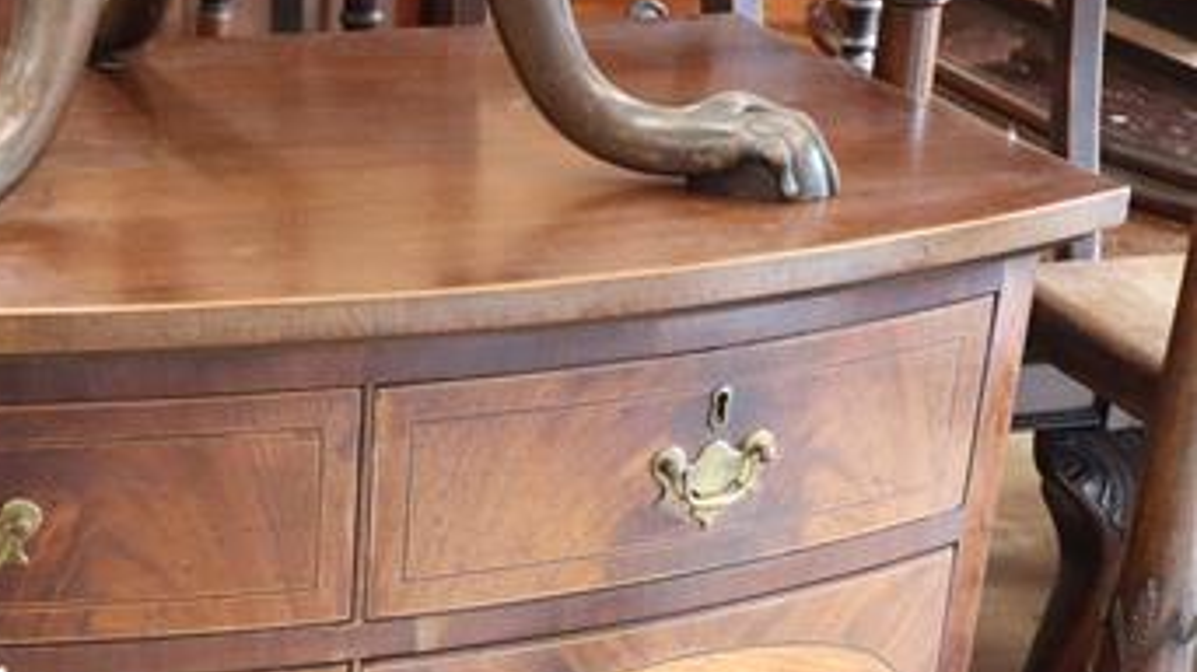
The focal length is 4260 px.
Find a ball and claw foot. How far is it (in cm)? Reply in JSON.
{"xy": [768, 152], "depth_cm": 240.6}
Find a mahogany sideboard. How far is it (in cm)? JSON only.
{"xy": [243, 579], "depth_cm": 231.5}
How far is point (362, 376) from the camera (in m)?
2.287
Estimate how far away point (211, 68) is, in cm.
273.5
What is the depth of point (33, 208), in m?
2.399
